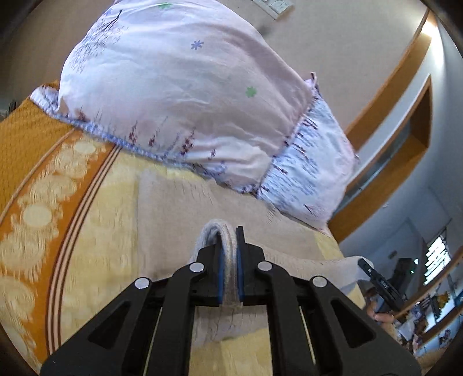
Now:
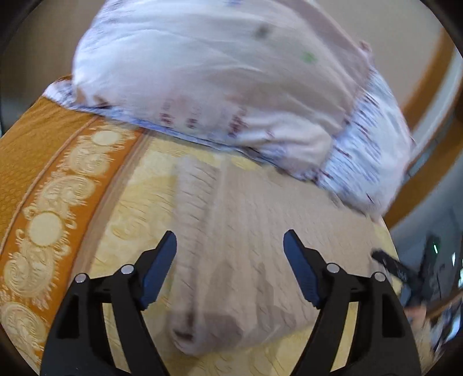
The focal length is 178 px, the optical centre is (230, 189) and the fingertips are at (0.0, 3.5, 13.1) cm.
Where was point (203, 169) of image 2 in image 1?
[158, 180]
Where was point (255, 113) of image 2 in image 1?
[202, 137]
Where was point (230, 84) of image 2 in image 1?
[184, 113]
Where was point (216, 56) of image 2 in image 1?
[175, 91]
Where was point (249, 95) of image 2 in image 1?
[197, 123]
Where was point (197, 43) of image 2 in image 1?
[163, 78]
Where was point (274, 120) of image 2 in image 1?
[217, 142]
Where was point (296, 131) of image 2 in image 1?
[236, 152]
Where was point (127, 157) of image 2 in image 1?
[101, 166]
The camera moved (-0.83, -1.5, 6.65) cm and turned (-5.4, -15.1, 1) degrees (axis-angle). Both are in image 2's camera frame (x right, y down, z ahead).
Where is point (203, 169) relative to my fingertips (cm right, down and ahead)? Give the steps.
Same point in image 1: (158, 180)
Lens distortion: small
Corrected for the turn = (158, 180) rotated by (5.4, 15.1, -1) degrees = (208, 165)
Shift in x = 208 - 203 = 5 px, too small to triangulate
Estimated depth: about 22.5 cm
Right of the camera = (x - centre x) * depth / focal length = (203 - 230) * 22.5 / 178 = -3.4 cm
Down from the camera = (y - centre y) * depth / focal length = (169 - 189) * 22.5 / 178 = -2.5 cm
From the fingertips = (right, down, depth) - fingertips = (-3.4, -2.5, 22.5) - (0.0, 3.5, 13.1) = (-3.4, -6.0, 9.4) cm
Between the fingers? no
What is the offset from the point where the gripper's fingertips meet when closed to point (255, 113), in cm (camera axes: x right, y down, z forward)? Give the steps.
Same point in image 1: (202, 137)
Lens distortion: small
Corrected for the turn = (202, 137) rotated by (5.4, 15.1, -1) degrees = (248, 119)
Shift in x = 248 - 255 = -7 px, too small to triangulate
Estimated depth: about 24.7 cm
Right of the camera: about 3.7 cm
Down from the camera: about -11.3 cm
From the fingertips = (right, down, depth) - fingertips = (3.7, -11.3, 24.7) - (0.0, 3.5, 13.1) = (3.7, -14.8, 11.6) cm
Between the fingers? no
